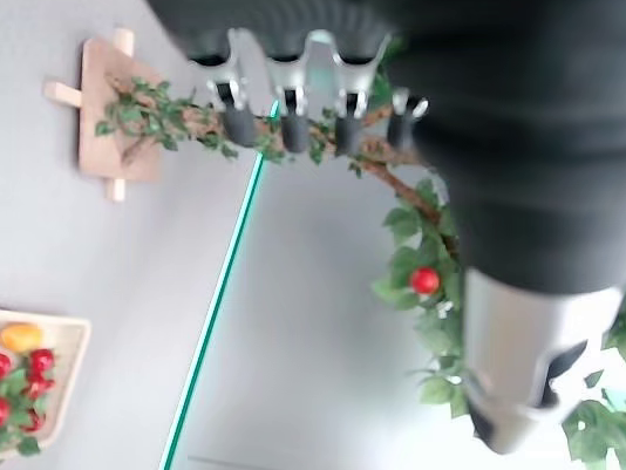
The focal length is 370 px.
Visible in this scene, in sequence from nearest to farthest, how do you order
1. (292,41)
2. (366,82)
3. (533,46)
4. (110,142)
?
1. (533,46)
2. (292,41)
3. (366,82)
4. (110,142)

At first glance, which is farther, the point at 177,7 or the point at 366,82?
the point at 366,82

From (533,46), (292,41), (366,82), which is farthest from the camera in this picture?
(366,82)

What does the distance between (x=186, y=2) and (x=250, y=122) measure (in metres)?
0.078

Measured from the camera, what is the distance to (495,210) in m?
0.075

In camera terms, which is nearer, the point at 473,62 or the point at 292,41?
the point at 473,62

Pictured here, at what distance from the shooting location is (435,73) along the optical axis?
2.64 inches

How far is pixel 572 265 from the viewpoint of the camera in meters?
0.075

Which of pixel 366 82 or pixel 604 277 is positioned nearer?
pixel 604 277

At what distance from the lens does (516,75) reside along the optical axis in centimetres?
5.5

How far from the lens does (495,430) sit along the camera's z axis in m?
0.135

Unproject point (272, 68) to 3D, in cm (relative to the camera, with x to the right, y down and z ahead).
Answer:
(-1.5, -6.3, 14.6)

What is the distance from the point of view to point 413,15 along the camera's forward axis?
0.209ft

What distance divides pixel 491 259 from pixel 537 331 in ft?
0.088

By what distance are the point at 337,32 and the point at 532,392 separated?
122mm

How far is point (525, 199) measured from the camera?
68 millimetres

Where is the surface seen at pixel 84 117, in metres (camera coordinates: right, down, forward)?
(-0.551, -0.283, 0.970)

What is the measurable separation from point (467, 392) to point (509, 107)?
0.382 ft

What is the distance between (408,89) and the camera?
7.9 centimetres

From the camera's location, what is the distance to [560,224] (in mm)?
69

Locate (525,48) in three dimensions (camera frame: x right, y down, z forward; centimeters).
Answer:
(3.1, -2.7, 5.2)

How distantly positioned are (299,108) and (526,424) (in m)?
0.156
